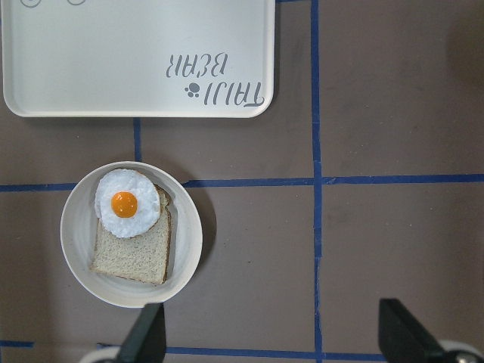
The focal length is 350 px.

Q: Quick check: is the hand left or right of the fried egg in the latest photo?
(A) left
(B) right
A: (B) right
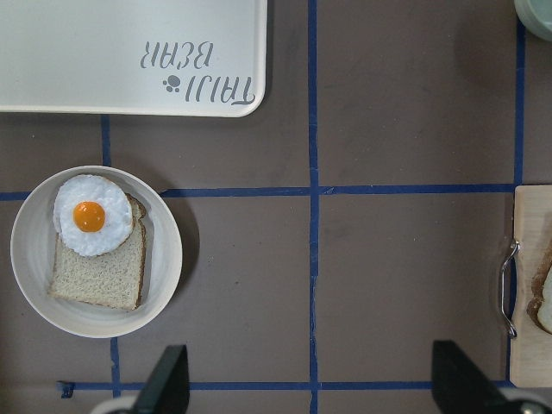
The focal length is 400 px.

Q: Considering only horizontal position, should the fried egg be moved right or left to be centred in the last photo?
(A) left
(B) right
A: (B) right
